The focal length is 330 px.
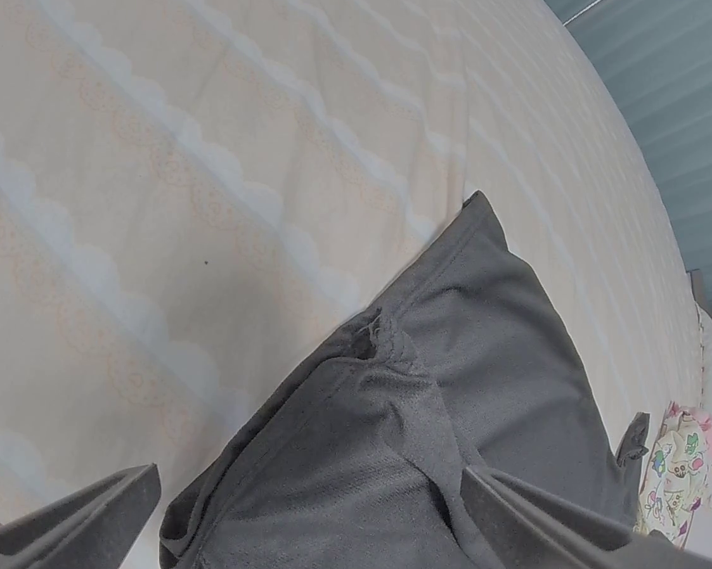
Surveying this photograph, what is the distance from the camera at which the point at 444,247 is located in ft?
0.67

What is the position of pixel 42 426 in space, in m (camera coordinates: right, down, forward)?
(-0.118, 0.052, 0.084)

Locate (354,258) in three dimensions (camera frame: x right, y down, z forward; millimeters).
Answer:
(-1, -14, 178)

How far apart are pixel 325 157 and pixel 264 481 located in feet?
0.56

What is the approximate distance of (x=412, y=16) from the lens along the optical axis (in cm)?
28.7

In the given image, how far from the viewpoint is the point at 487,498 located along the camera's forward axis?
0.08m

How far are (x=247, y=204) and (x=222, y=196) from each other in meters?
0.01

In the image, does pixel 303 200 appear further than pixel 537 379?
No

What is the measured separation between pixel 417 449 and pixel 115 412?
5.76 inches

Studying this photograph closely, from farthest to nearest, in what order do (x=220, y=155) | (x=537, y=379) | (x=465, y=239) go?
(x=537, y=379), (x=465, y=239), (x=220, y=155)

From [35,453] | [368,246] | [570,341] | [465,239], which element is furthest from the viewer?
[570,341]

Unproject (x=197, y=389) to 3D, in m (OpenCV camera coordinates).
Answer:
(-0.064, 0.043, 0.121)

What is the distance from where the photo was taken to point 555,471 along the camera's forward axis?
241mm

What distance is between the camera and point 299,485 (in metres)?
0.13

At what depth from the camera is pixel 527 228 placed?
0.28 metres

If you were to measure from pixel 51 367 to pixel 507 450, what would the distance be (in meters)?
0.27

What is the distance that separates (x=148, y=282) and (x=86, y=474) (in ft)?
0.27

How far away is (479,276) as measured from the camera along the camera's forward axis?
212 mm

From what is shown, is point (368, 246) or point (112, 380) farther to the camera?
point (368, 246)

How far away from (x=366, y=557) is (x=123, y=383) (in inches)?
5.64

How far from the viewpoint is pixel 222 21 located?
171 millimetres

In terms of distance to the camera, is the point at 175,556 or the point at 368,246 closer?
the point at 175,556

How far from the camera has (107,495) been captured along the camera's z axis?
0.06m
